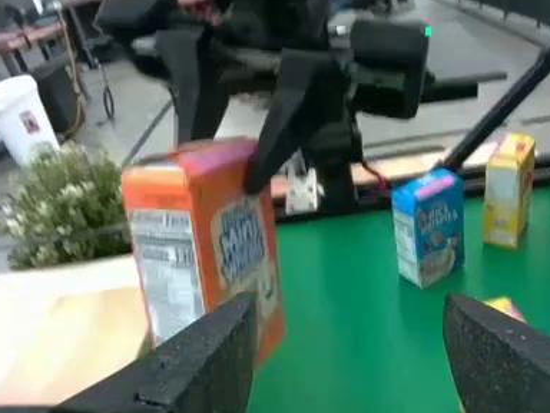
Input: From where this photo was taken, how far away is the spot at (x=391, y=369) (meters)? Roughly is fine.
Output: 0.45 meters
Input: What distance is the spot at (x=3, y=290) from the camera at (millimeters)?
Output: 451 millimeters
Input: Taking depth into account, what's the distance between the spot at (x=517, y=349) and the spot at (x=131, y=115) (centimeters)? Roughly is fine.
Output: 453 centimeters
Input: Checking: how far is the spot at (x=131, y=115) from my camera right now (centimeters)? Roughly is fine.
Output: 432 centimeters
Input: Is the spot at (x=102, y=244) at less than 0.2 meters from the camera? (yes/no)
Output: no
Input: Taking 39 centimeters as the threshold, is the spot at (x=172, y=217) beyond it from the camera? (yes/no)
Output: no
